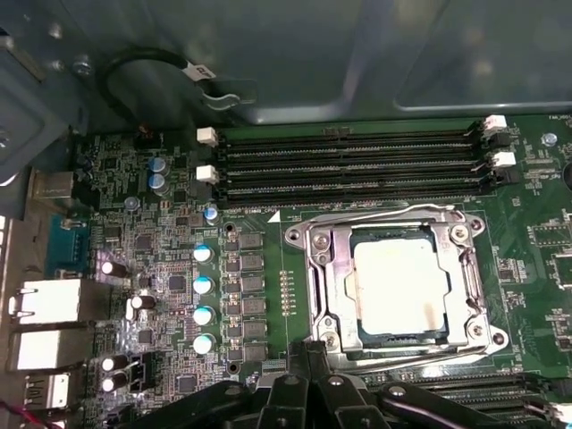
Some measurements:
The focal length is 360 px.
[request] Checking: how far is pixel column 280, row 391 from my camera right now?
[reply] approx. 10 cm
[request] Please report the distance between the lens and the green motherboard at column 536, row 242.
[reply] approx. 18 cm
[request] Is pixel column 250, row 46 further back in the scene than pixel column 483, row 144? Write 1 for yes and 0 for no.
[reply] 0
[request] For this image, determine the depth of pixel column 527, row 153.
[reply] approx. 20 cm
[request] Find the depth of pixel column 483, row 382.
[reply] approx. 16 cm
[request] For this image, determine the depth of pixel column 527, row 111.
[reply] approx. 20 cm
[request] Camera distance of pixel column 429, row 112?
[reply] approx. 19 cm
